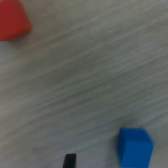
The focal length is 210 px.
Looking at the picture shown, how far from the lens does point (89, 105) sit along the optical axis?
0.20m

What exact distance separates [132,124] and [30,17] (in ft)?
0.44

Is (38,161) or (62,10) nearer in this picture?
(62,10)

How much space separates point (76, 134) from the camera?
20.6 cm

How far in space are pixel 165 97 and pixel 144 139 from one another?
0.151ft

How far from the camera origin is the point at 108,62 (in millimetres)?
193

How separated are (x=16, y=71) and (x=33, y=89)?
0.072ft

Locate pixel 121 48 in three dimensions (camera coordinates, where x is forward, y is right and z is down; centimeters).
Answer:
(19.1, 3.4, -3.2)

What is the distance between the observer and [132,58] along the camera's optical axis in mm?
192

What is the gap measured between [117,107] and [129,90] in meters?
0.02

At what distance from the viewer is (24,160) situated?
0.21 metres

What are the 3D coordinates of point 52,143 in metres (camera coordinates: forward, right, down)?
(0.207, -0.030, 0.057)

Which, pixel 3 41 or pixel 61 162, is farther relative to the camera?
pixel 61 162

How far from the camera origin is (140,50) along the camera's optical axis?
0.19 m

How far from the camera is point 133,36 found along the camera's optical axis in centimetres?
18.9

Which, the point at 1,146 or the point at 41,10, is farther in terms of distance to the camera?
the point at 1,146

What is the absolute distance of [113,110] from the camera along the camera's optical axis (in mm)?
202

